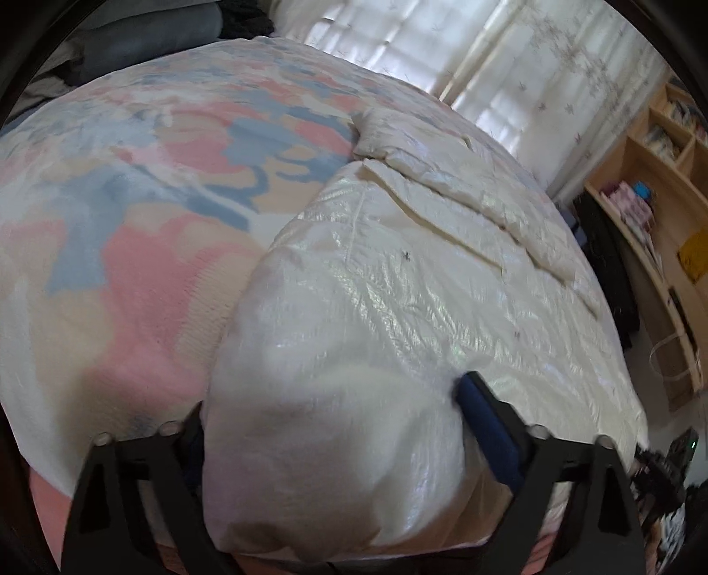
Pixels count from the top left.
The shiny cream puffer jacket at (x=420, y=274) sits 14 centimeters from the camera.
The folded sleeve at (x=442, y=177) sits 27 centimeters from the camera.
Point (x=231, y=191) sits 18 centimeters from the camera.
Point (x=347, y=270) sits 11 centimeters from the camera.
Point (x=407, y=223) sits 21 centimeters from the camera.
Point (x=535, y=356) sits 17 centimeters from the camera.
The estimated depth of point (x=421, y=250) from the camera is 19 centimeters.
